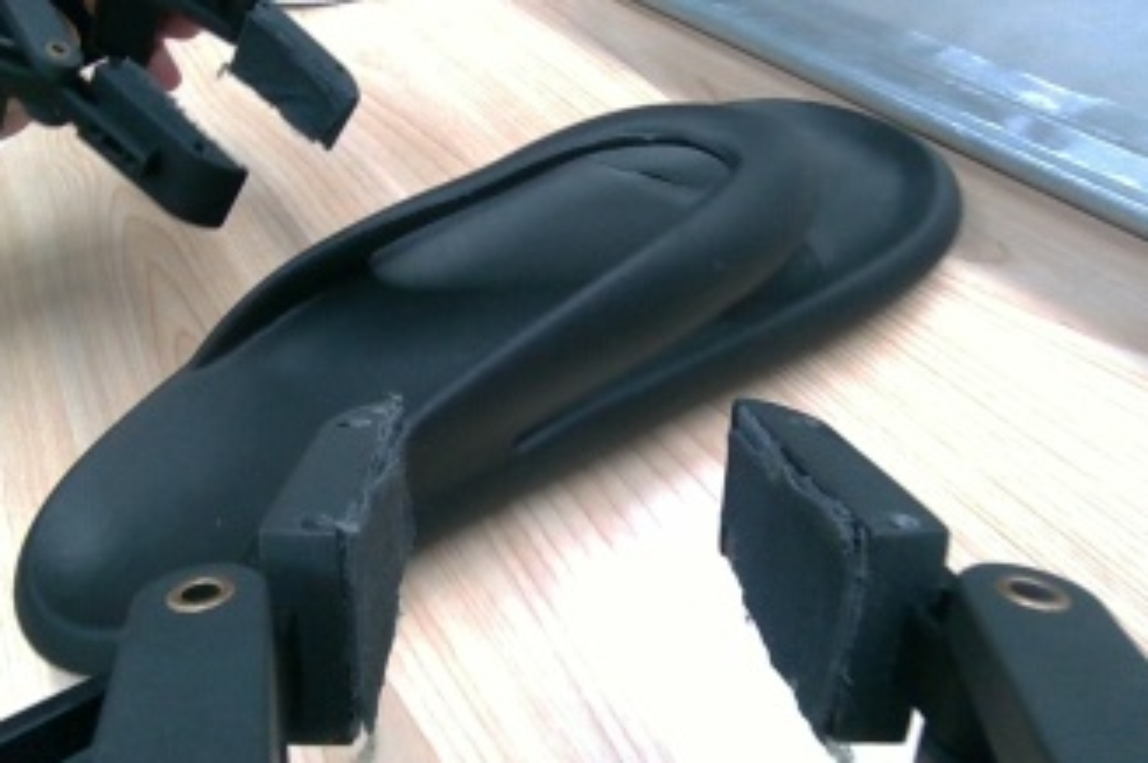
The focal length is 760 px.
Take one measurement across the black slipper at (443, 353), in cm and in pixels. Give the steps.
Actual size ≈ 28.1 cm
Endpoints: (18, 571), (888, 126)
Size in pixels = √((888 - 18)² + (571 - 126)²) = 977 px
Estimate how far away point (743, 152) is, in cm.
18.3
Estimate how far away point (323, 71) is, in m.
0.228
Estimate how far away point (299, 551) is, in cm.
7.2
